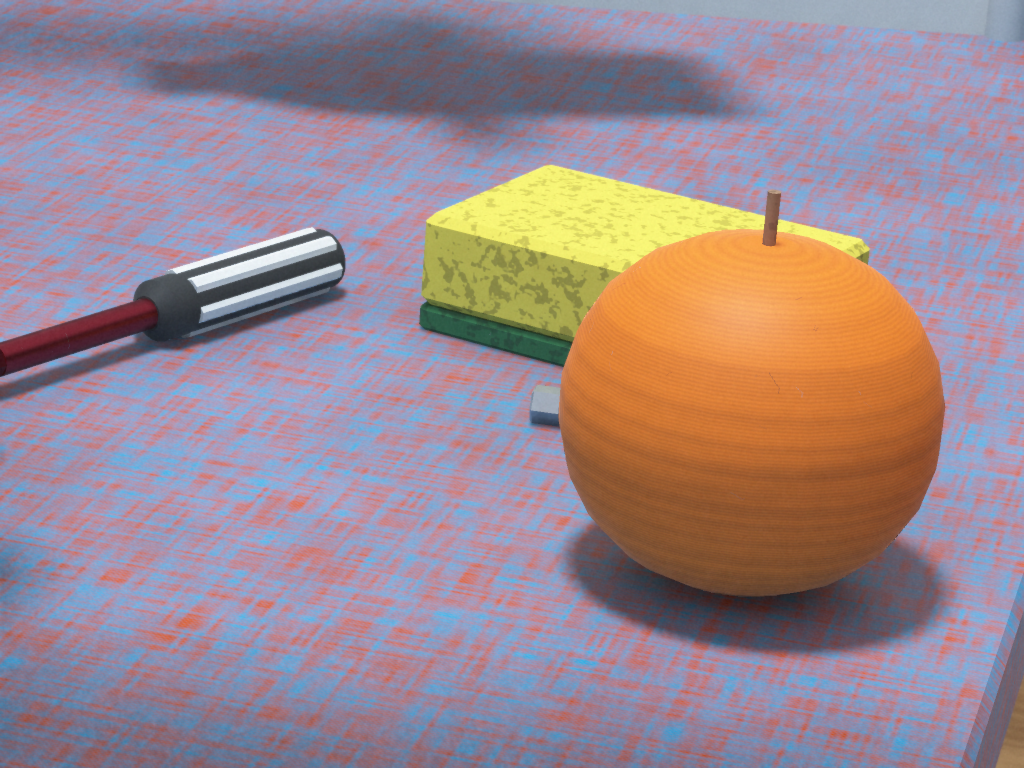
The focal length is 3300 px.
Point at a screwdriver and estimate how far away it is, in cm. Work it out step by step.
Pixel: (196, 298)
Edge pixels: (160, 276), (178, 336)
Size in pixels = √((178 − 160)² + (336 − 276)²) = 63 px
Actual size ≈ 1.4 cm
Depth = focal length × actual size / size in pixels = 3300 × 1.4 / 63 = 73.3 cm
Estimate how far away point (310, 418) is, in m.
0.695
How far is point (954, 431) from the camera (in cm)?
71.7
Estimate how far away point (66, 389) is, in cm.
70.1
